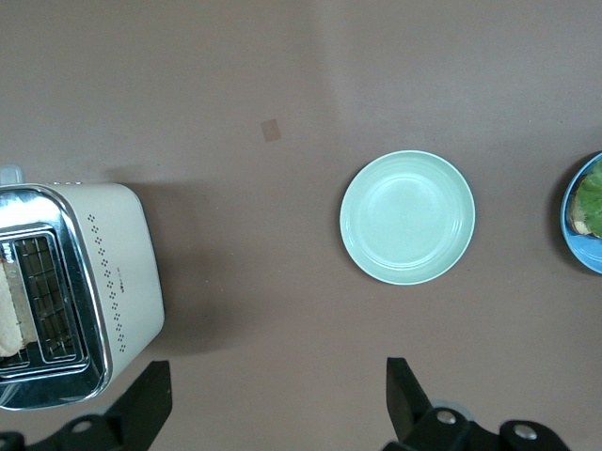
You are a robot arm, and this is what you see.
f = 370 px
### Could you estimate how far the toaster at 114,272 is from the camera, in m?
0.434 m

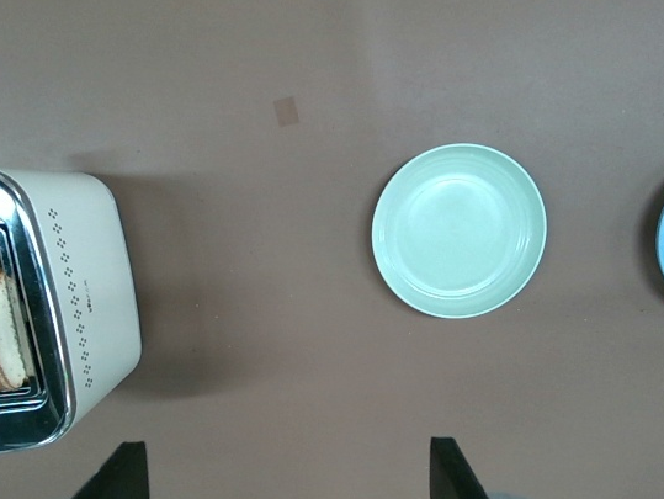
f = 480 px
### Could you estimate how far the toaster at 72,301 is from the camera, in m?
0.421 m

